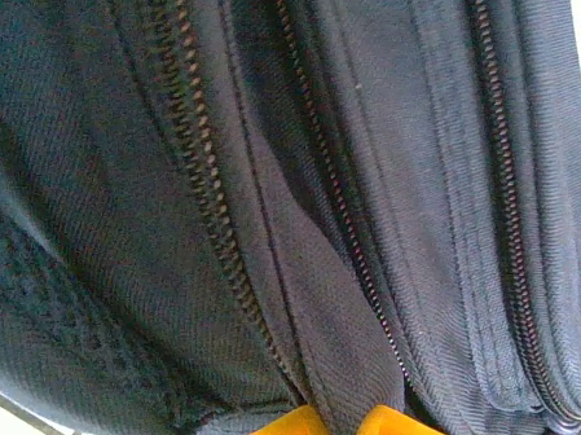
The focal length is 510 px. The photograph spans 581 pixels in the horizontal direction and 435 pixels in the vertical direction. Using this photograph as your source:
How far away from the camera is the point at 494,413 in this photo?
0.405 ft

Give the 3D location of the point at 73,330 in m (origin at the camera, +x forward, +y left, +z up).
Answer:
(0.092, 0.038, -0.020)

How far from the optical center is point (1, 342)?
0.087 metres

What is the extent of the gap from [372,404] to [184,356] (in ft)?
0.115

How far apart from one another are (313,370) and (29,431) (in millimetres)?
139

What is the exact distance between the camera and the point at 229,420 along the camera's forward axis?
0.097 m

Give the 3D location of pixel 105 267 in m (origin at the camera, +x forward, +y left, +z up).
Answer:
(0.093, 0.033, -0.009)

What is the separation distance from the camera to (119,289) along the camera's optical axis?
3.69 inches

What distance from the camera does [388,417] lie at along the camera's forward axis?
0.082 m

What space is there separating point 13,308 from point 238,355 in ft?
0.126

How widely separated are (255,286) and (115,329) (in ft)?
0.101

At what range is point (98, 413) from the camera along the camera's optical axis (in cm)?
9.2

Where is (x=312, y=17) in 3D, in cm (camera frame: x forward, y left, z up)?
(9.2, -0.4, 3.5)

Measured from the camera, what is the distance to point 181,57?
75 millimetres

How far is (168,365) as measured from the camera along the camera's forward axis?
0.319ft

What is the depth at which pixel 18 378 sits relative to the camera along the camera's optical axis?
88mm

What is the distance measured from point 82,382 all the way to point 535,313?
0.321ft
